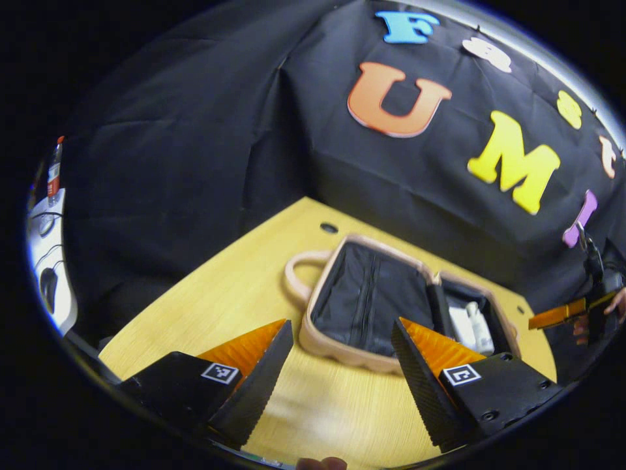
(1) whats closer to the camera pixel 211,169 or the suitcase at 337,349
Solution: the suitcase at 337,349
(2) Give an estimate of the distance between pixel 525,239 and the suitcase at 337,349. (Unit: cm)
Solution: around 79.9 cm
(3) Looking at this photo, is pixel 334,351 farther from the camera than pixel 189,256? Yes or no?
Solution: no
